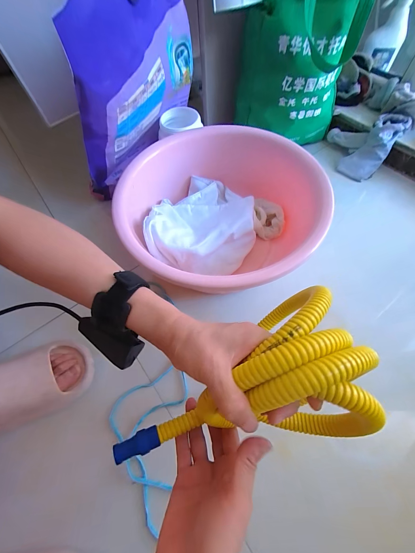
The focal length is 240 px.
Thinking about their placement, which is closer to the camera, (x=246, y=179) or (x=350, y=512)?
(x=350, y=512)

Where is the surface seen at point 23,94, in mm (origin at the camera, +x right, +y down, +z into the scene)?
(-801, -791, 1023)

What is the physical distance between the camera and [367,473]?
35.3 cm

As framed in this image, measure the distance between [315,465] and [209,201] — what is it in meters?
0.540

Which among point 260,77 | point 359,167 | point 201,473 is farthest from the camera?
point 359,167

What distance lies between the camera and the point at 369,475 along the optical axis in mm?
350

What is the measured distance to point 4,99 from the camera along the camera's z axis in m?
1.122

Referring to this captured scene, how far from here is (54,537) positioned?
33.2 centimetres

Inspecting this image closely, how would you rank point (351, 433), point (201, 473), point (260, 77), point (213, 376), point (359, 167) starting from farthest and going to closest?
point (359, 167) → point (260, 77) → point (201, 473) → point (351, 433) → point (213, 376)

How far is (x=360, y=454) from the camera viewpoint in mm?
367

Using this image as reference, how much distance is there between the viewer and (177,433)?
25.7 centimetres

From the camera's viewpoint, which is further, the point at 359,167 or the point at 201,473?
the point at 359,167

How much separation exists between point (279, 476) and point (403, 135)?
2.648 ft

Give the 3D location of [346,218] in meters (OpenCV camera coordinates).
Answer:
(0.353, -0.149, 0.599)

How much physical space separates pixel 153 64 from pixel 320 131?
1.696ft

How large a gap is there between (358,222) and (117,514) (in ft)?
2.531

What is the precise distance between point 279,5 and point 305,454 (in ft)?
2.558

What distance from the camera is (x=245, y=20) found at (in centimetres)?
43.8

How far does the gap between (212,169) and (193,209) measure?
132mm

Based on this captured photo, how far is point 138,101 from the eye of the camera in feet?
1.282

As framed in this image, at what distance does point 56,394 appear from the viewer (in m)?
0.377

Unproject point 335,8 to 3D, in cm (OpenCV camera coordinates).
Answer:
(22.4, -46.7, 40.9)
